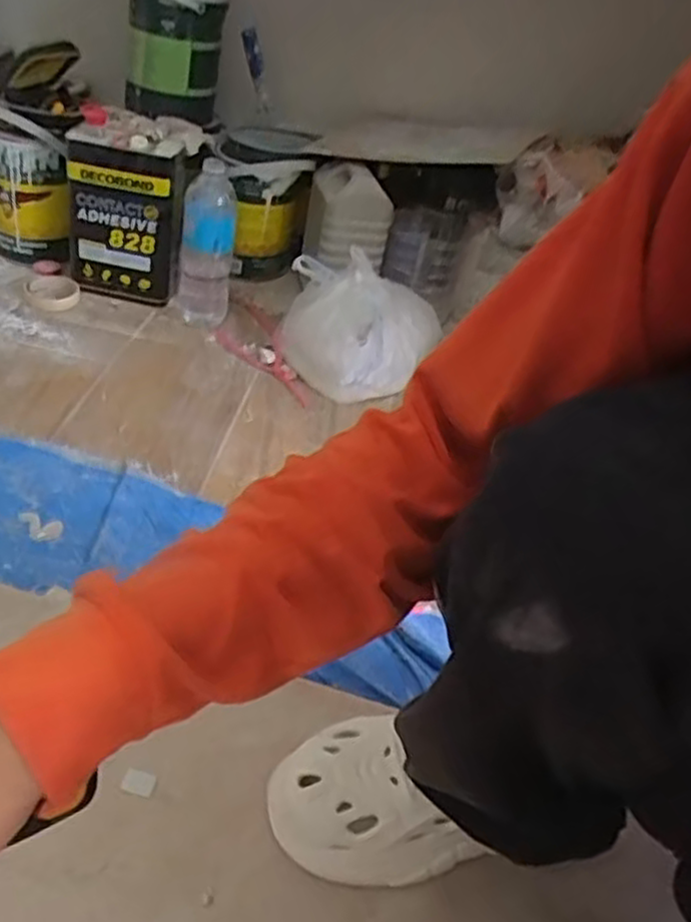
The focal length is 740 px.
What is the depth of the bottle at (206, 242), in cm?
115.0
